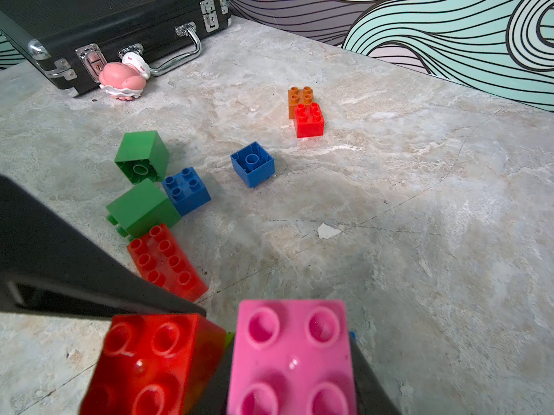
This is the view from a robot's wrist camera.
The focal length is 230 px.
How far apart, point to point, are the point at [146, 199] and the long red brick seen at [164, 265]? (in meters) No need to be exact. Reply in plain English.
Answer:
A string stretched from the point at [146, 199] to the long red brick seen at [164, 265] would measure 0.06 m.
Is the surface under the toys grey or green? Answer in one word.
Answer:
Grey
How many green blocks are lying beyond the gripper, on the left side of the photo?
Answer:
There are two green blocks there.
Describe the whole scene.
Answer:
Colourful toy bricks are scattered across a mottled, stone-like surface, with a pink one and a red one close to the camera near a dark gripper finger. A black case with metal latches and a handle sits at the back left, with a small pink and white object in front of it. Behind the surface is a backdrop with wavy black lines over teal and purple areas.
